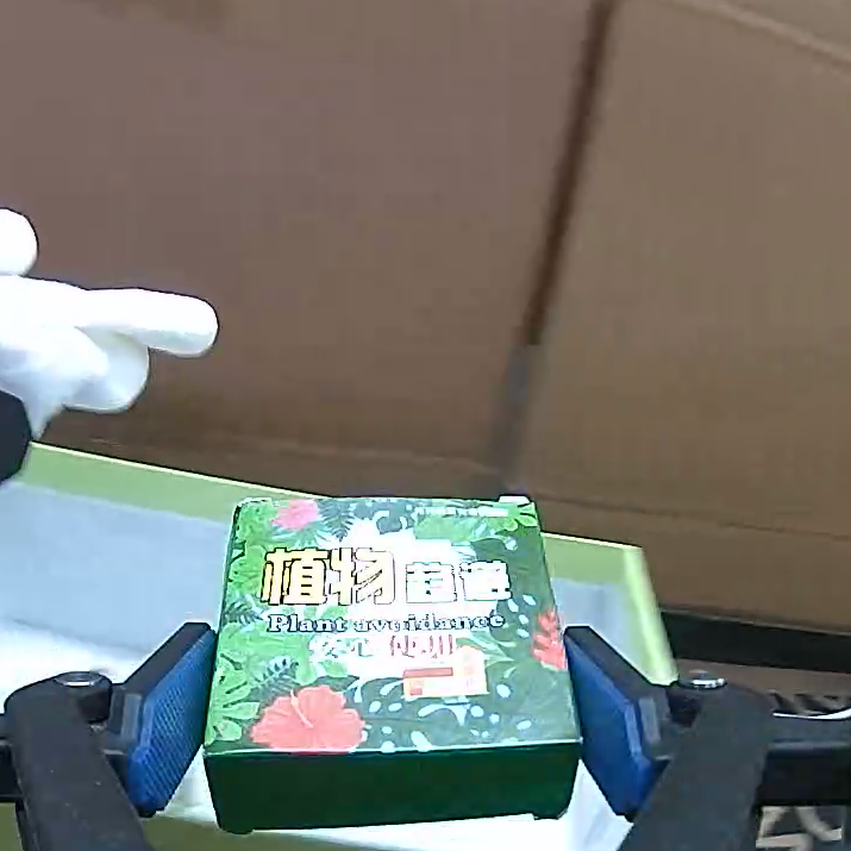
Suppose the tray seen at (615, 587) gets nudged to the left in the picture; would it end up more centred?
Yes.
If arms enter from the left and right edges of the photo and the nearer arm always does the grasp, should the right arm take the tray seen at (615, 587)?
Yes.
